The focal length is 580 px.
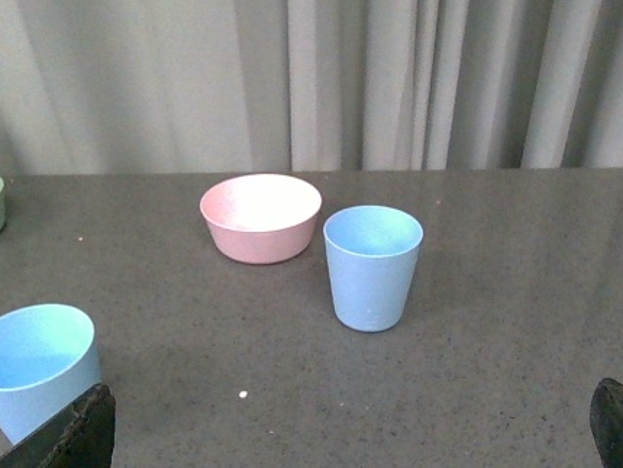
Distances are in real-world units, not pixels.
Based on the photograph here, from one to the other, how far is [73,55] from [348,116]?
336mm

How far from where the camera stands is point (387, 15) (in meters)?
0.644

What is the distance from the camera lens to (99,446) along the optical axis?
0.089 m

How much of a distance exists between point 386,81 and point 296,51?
0.110 m

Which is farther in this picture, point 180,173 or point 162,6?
point 180,173

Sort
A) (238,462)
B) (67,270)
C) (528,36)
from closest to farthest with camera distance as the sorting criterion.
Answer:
(238,462)
(67,270)
(528,36)

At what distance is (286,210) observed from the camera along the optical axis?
0.625m

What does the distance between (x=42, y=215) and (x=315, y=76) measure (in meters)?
0.350

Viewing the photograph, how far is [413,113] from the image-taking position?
0.707 metres

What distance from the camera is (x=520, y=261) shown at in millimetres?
564

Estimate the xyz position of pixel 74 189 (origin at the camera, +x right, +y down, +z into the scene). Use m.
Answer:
(-0.294, -0.055, 0.714)

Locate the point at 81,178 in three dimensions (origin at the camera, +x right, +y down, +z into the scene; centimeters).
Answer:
(-29.5, -7.0, 74.0)

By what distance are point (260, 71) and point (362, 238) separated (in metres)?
0.301

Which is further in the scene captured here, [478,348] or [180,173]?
[180,173]

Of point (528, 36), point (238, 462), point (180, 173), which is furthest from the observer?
point (180, 173)

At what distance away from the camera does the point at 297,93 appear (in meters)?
0.696

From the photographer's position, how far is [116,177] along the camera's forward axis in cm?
74.5

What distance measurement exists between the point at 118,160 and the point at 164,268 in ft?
0.886

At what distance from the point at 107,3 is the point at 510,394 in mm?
589

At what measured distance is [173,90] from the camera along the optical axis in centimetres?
70.5

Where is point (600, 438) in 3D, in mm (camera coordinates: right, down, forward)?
(49, 35, 96)

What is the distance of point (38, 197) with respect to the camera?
2.275 ft

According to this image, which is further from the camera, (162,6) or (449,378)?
(162,6)
